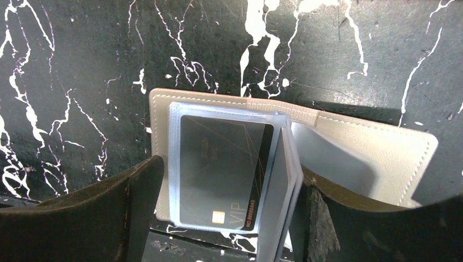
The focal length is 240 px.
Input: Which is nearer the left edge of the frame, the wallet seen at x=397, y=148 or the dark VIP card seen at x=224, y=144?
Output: the dark VIP card
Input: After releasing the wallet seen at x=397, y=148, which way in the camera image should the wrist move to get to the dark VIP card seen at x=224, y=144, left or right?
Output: left
